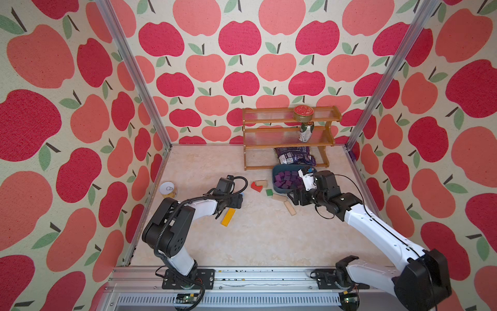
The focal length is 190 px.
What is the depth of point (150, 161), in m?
1.06
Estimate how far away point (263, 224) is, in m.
0.90
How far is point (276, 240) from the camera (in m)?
0.86
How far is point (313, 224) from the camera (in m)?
0.91
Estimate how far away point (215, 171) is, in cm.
110.5
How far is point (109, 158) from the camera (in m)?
0.74
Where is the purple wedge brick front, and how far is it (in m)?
(278, 178), 1.040 m
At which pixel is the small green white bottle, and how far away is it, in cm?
(305, 134), 98.4 cm
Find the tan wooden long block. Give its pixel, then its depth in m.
(290, 207), 0.948 m
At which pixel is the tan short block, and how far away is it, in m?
(264, 183), 1.028 m
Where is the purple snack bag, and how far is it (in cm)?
(287, 155), 108.3 cm
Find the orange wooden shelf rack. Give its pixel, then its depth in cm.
(272, 136), 121.8 cm
